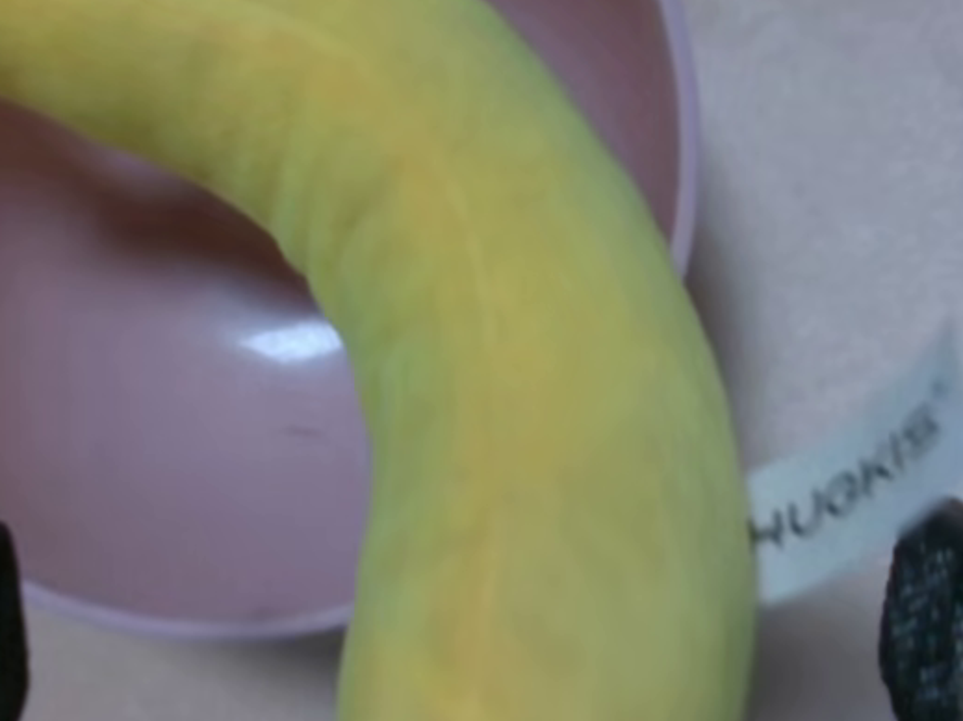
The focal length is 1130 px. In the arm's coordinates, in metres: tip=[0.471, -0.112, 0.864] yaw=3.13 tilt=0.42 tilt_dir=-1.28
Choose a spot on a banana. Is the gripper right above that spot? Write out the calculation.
Banana: pixel (205, 15)
Where the gripper would land: (441, 584)
Error right in the image ~ -0.035 m
Error up in the image ~ 0.070 m
Image right, in the arm's axes = (cos(yaw), sin(yaw)) = (cos(3.13), sin(3.13)) = (-1.000, 0.012)
Image up, in the arm's axes = (-sin(yaw), cos(yaw)) = (-0.012, -1.000)
Move = error right * image right + error up * image up = -0.035 * (-1.000, 0.012) + 0.070 * (-0.012, -1.000) = (0.034, -0.070) m
New position = tip + move = (0.471, -0.112) + (0.034, -0.070) = (0.505, -0.182) m
Length of the move = sqrt(0.034**2 + (-0.070)**2) = 0.078 m
Lined up (within 0.02 m)? 0.078 >= 0.02, so no
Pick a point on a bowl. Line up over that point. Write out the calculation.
Bowl: pixel (73, 353)
Where the gripper would land: (441, 584)
Error right in the image ~ -0.081 m
Error up in the image ~ 0.021 m
Image right, in the arm's axes = (cos(yaw), sin(yaw)) = (cos(3.13), sin(3.13)) = (-1.000, 0.012)
Image up, in the arm's axes = (-sin(yaw), cos(yaw)) = (-0.012, -1.000)
Move = error right * image right + error up * image up = -0.081 * (-1.000, 0.012) + 0.021 * (-0.012, -1.000) = (0.081, -0.022) m
New position = tip + move = (0.471, -0.112) + (0.081, -0.022) = (0.552, -0.134) m
Length of the move = sqrt(0.081**2 + (-0.022)**2) = 0.084 m
Lined up to begin with (within 0.02 m)? 0.084 >= 0.02, so no
